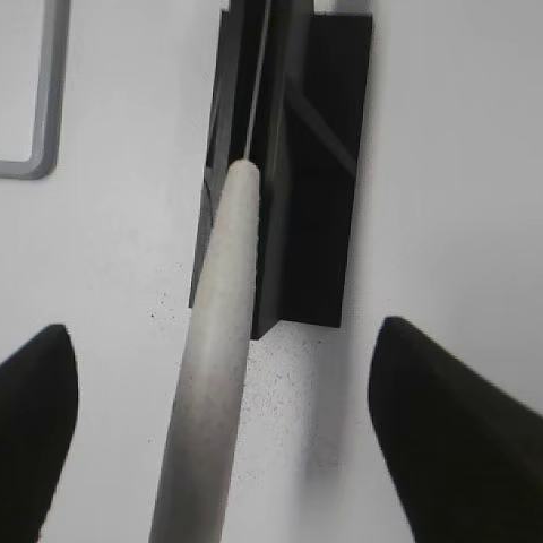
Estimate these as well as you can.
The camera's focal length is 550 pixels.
what's the in-plane offset to the handle from the tool tip's line
=> Just 0.3 cm left and 1.7 cm down.
Given the gripper's current pointing direction, how far ahead of the fingertips is the handle?
=> About 2.0 cm, forward only.
How far must the end effector move forward until its tips are level with the holder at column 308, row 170?
=> Close to 16.2 cm.
Relative to the gripper, how far over to the left or right is the holder?
=> Just about 4.4 cm right.
